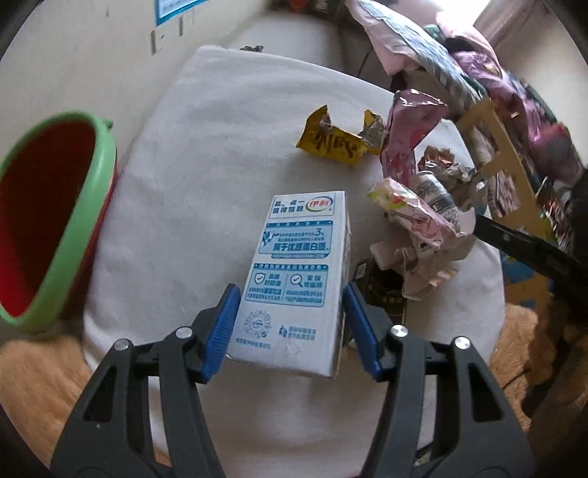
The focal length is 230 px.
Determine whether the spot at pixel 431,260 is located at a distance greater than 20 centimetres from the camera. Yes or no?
no
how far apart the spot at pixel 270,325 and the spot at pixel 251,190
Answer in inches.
I get 4.7 inches.
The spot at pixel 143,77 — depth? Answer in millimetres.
Roughly 414 millimetres from the viewpoint.
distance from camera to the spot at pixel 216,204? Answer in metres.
The depth is 0.174 metres.
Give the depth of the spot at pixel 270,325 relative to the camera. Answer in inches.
Maybe 3.9 inches.
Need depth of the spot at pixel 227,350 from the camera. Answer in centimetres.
It's about 9.7 centimetres away.
